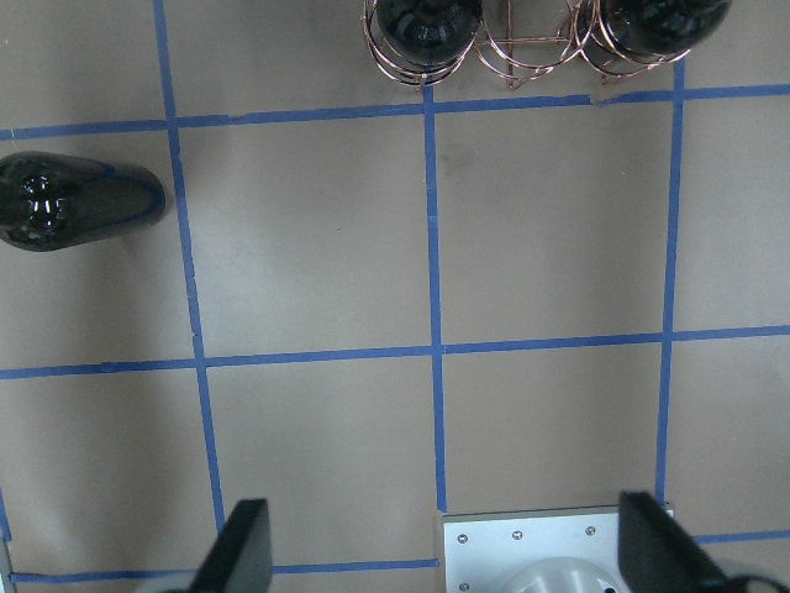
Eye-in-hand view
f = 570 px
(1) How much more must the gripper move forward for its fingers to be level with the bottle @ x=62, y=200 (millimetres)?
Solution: 248 millimetres
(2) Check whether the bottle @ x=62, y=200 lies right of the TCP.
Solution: no
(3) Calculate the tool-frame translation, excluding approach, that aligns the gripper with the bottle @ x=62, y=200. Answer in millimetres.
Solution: 247 millimetres left, then 103 millimetres up
